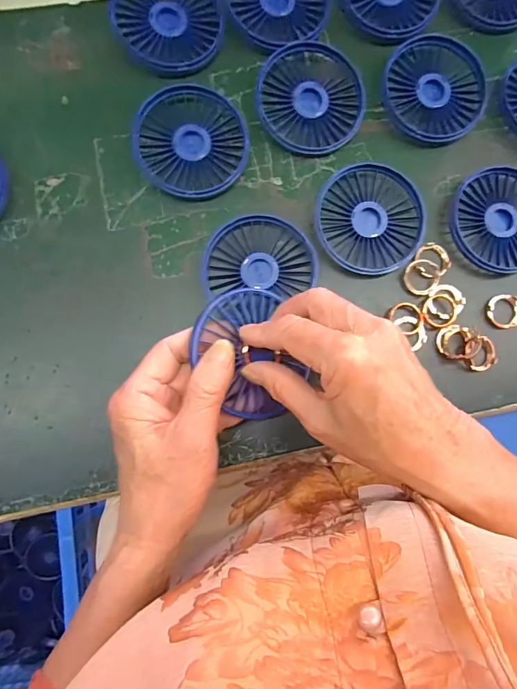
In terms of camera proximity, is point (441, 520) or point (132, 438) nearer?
point (441, 520)

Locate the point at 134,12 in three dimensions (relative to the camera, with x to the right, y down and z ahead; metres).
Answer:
(-0.098, -0.265, 0.353)

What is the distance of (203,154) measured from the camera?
34.9 cm

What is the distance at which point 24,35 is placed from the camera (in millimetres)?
365

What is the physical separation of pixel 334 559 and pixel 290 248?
228mm

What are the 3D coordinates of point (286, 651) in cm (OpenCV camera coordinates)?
(1.3, 13.5, 19.1)

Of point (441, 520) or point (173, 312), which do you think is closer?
point (441, 520)

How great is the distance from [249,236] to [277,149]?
0.079 meters

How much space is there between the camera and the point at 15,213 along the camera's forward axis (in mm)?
350

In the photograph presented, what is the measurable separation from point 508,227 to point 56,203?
36.5cm

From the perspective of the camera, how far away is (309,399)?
25.1cm

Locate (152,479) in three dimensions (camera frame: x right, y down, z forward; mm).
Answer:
(-58, 75, 244)

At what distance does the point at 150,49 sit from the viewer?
35.4cm

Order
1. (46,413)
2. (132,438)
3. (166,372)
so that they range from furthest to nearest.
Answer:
(46,413), (166,372), (132,438)

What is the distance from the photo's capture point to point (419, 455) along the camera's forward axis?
0.222 meters

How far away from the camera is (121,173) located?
357 millimetres

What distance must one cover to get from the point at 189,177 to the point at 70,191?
94 millimetres

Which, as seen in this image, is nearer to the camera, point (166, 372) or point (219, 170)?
point (166, 372)

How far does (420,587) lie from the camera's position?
0.622 feet

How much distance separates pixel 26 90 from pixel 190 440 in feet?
1.041

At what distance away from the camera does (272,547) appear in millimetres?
228

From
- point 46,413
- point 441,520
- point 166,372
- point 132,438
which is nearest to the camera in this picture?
point 441,520

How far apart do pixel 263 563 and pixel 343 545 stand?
0.042m
